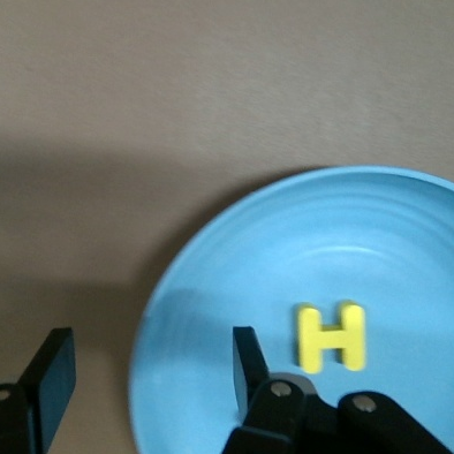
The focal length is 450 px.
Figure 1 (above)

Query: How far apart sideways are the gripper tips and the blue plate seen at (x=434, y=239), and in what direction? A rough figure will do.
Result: Right: 13 centimetres
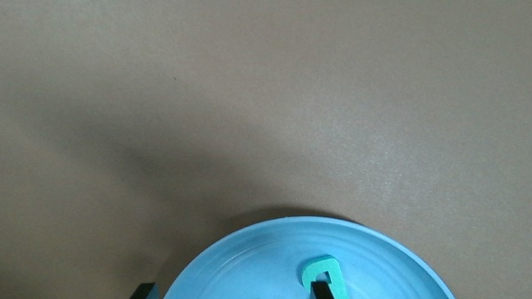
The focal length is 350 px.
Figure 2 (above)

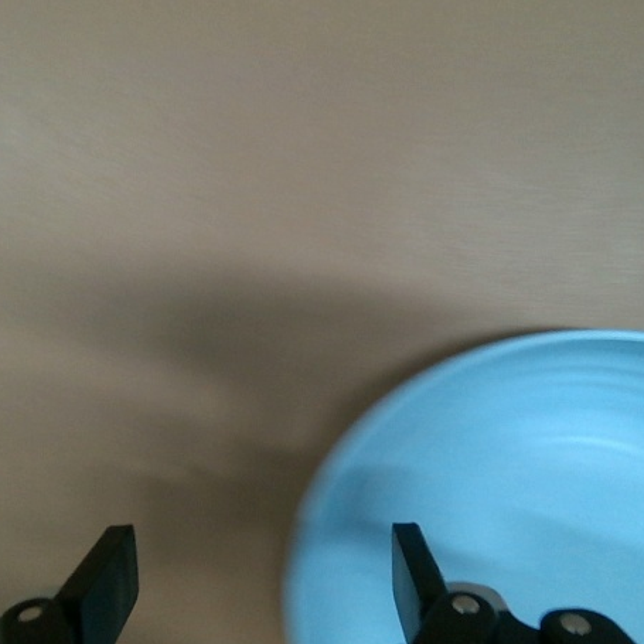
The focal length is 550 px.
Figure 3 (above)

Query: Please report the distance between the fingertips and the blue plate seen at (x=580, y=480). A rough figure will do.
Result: 11 centimetres
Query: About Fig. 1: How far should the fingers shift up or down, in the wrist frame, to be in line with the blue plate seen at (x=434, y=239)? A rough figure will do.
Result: Up: 3 centimetres
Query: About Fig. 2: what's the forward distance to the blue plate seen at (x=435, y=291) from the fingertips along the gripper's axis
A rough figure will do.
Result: 3 centimetres
